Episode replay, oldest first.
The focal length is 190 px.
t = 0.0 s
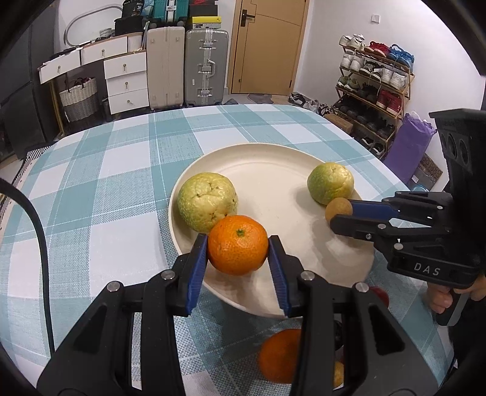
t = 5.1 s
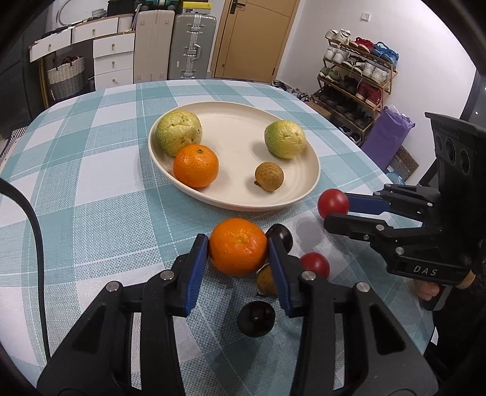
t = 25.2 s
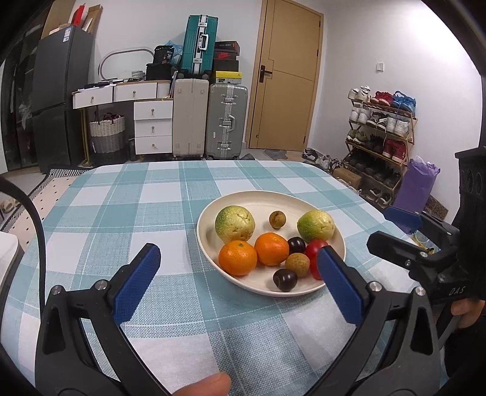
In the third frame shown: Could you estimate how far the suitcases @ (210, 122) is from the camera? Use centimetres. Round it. Approx. 169 cm.
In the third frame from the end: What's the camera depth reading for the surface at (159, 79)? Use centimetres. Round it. Approx. 132 cm.
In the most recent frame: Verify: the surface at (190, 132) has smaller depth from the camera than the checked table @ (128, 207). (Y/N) N.
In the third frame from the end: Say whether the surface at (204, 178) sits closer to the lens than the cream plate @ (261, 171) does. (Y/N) Y.
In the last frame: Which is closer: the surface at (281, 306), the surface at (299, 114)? The surface at (281, 306).
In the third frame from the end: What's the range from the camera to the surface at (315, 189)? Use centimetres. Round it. Approx. 21 cm.
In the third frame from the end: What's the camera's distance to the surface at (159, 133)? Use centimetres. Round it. Approx. 32 cm.
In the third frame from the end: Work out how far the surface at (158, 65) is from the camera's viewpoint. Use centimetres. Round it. Approx. 122 cm.
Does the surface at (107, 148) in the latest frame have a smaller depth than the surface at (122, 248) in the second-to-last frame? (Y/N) N.
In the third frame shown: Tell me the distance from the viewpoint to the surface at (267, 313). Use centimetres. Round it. Approx. 18 cm.
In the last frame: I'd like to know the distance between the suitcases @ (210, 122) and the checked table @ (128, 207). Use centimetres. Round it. Approx. 155 cm.
